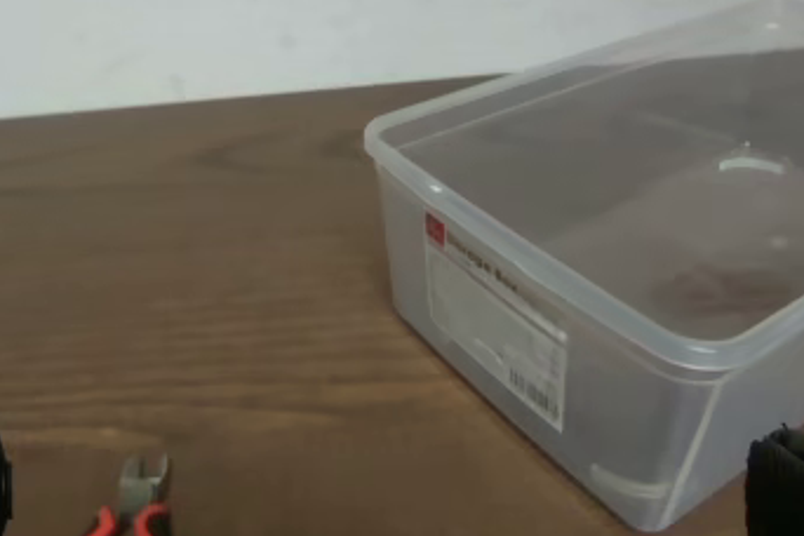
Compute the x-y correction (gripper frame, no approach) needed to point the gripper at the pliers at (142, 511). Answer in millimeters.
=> 85 mm left, 151 mm down
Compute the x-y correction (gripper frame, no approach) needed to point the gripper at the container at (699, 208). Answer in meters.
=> 0.189 m right, 0.132 m down
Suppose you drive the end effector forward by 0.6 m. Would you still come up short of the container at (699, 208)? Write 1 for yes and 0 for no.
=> 0
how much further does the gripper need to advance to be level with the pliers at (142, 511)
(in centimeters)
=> 12.6 cm
